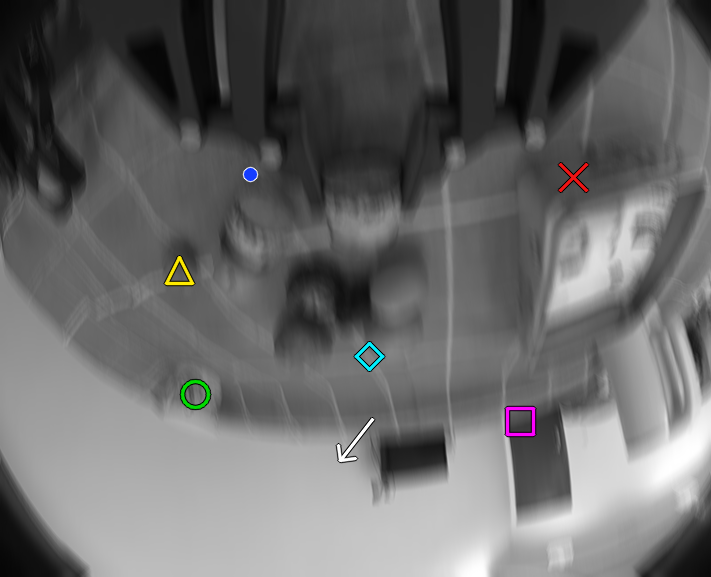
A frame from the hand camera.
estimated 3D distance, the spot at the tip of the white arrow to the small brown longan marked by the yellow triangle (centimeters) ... 151.7
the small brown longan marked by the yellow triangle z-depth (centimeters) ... 15.4
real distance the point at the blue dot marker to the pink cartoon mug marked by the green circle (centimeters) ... 39.0
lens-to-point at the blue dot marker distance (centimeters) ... 12.3
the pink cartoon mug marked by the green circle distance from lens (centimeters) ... 34.2
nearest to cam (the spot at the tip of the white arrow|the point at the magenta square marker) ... spot at the tip of the white arrow
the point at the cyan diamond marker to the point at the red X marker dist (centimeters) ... 25.0
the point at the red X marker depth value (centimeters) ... 9.4
